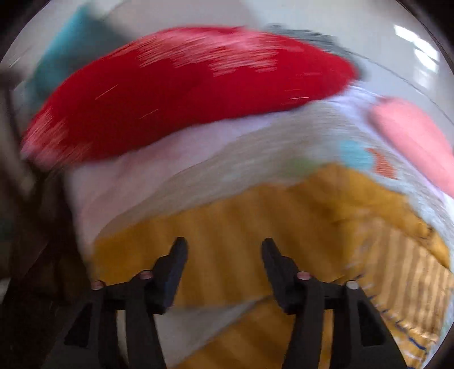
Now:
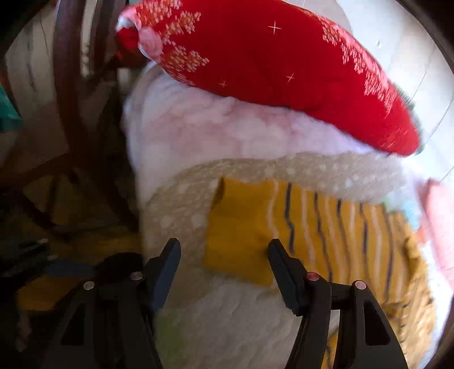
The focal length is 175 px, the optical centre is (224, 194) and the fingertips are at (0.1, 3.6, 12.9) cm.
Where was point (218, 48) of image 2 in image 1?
[92, 130]
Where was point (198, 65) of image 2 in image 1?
[90, 148]
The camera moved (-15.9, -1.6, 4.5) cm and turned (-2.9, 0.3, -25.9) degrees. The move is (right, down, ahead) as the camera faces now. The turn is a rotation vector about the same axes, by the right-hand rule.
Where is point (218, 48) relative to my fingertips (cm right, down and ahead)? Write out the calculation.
In image 1: (92, 130)
Lens distortion: too large to triangulate
Estimated depth ≈ 18.7 cm
Right of the camera ≈ -0.9 cm
Down from the camera ≈ -21.2 cm
From the fingertips = (right, down, depth) − fingertips = (-0.9, -21.2, 18.7) − (0.1, 3.6, 12.9) = (-1.0, -24.8, 5.8) cm
Would closing now pinch that exact spot? no
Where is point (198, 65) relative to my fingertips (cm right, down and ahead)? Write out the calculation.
In image 1: (90, 148)
Lens distortion: too large to triangulate
Estimated depth ≈ 21.3 cm
Right of the camera ≈ -3.9 cm
Down from the camera ≈ -19.9 cm
From the fingertips = (right, down, depth) − fingertips = (-3.9, -19.9, 21.3) − (0.1, 3.6, 12.9) = (-4.0, -23.5, 8.4) cm
Would closing now pinch that exact spot? no
